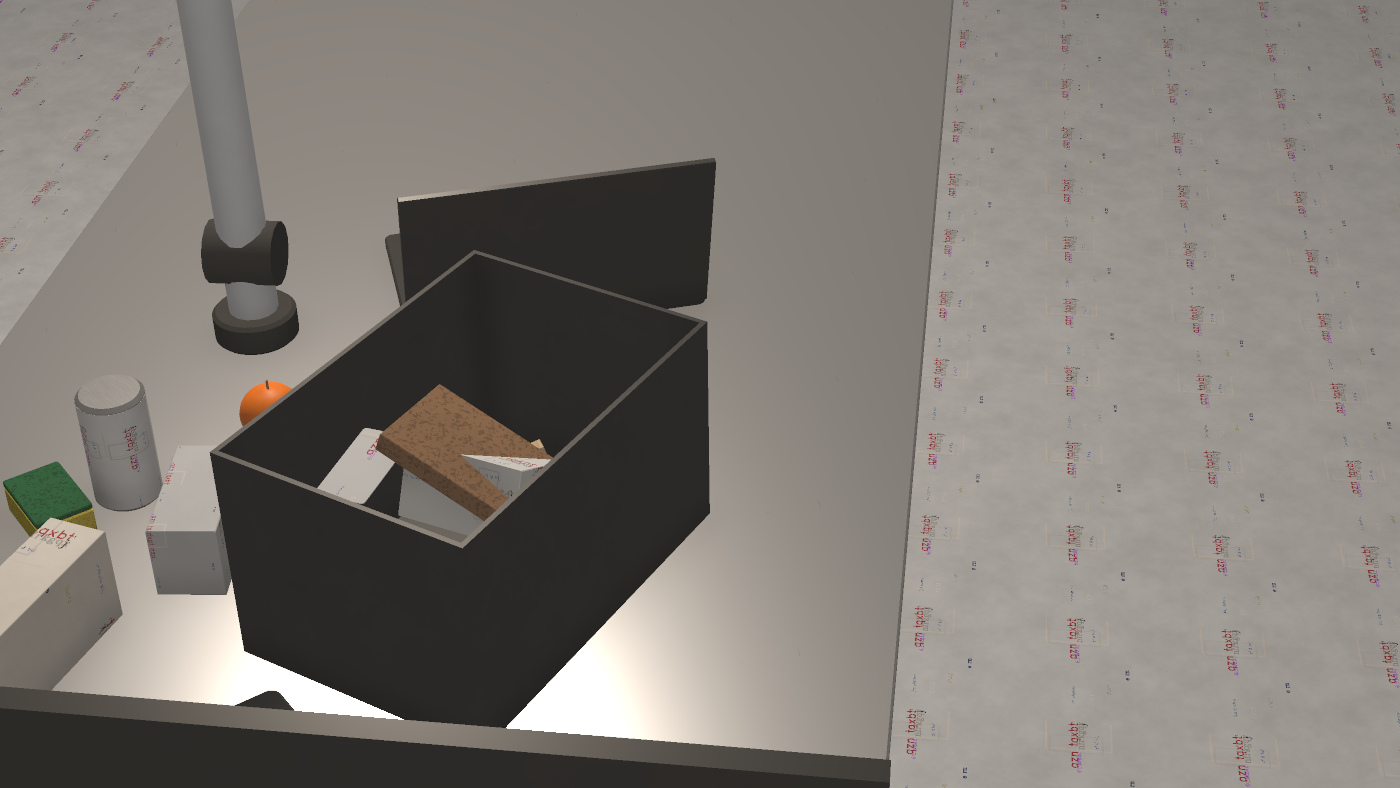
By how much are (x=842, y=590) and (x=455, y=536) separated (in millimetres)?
374

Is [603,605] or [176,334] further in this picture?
[176,334]

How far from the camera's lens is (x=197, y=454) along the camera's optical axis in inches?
81.17

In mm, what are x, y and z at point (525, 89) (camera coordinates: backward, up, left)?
(-2855, 401, 230)

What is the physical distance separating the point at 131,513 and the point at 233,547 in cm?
28.6

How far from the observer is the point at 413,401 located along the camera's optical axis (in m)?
2.058

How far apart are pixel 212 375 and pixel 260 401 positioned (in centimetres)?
16.1

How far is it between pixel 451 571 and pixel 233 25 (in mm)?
713

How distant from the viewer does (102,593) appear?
1.946m

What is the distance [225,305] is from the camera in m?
2.357

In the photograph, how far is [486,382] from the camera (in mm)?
2163

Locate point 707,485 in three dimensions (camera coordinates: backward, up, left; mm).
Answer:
(-2075, -88, -7)

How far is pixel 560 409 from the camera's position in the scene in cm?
212.7

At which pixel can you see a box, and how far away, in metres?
(443,445), 1.896 metres

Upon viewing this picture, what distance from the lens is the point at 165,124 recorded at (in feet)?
9.141

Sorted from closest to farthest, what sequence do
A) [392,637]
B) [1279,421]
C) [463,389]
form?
[392,637]
[463,389]
[1279,421]

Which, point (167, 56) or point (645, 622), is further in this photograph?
point (167, 56)

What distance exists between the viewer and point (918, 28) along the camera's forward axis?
2994 mm
